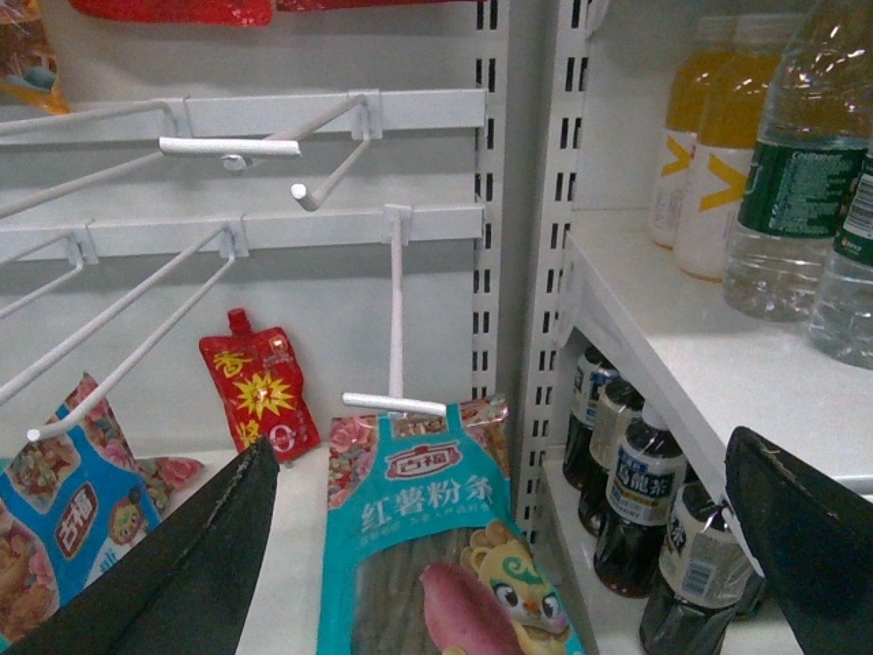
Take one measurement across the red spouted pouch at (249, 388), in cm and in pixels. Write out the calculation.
True span ~ 8.7 cm
Endpoints: (221, 399), (300, 370)
Span in pixels = sqrt((300 - 221)**2 + (399 - 370)**2) = 84 px
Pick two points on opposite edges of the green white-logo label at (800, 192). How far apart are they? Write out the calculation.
True span ~ 5.3 cm
Endpoints: (794, 238), (806, 148)
Span in pixels = sqrt((806 - 794)**2 + (238 - 148)**2) = 91 px
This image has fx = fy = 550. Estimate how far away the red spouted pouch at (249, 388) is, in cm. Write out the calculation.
Distance = focal length * true span / span in pixels = 550 * 8.7 / 84 = 57.0 cm
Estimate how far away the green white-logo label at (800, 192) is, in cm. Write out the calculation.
Distance = focal length * true span / span in pixels = 550 * 5.3 / 91 = 32.0 cm
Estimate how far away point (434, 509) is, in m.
0.48
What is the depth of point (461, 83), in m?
0.46
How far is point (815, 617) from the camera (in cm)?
8.1
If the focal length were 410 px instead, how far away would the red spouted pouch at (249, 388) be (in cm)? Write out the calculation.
Distance = focal length * true span / span in pixels = 410 * 8.7 / 84 = 42.5 cm
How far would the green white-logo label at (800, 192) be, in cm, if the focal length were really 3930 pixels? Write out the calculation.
Distance = focal length * true span / span in pixels = 3930 * 5.3 / 91 = 228.9 cm
